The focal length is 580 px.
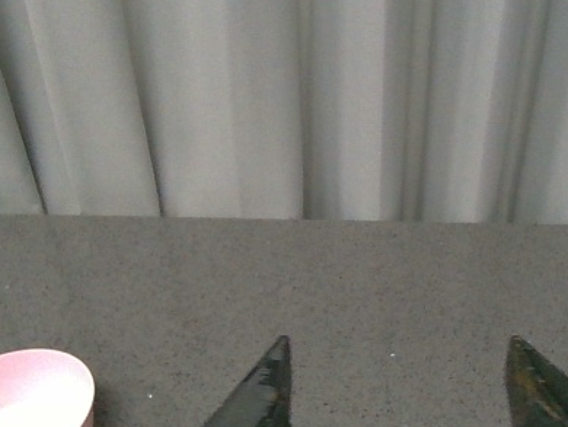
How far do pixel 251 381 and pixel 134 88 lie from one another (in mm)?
612

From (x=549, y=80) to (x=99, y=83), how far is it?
0.50 m

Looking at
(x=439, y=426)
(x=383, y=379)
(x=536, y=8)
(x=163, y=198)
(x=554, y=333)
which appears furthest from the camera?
(x=163, y=198)

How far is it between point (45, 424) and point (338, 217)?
402 mm

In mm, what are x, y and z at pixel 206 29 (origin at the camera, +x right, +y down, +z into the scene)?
(-78, -187, 602)

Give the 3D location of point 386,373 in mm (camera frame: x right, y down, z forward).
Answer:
(86, 134, 478)

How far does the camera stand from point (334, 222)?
2.289ft

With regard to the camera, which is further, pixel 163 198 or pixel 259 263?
pixel 163 198

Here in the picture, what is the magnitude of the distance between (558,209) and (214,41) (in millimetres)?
457

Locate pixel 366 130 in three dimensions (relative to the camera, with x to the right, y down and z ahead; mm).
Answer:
(94, -94, 651)

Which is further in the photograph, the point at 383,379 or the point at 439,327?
the point at 439,327

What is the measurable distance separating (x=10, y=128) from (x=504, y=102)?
560mm

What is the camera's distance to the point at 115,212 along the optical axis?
2.406 ft

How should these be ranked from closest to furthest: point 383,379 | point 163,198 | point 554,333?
point 383,379 → point 554,333 → point 163,198

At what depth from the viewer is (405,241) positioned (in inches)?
25.85

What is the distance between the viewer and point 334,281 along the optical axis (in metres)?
0.59

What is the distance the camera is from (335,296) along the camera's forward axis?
22.53 inches

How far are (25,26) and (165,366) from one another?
385mm

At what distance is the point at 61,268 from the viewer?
64.0 cm

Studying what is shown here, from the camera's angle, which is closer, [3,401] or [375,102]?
[3,401]

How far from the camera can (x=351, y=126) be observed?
656 millimetres

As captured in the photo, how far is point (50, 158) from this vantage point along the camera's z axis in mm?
714

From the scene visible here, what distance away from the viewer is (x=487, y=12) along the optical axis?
0.58m
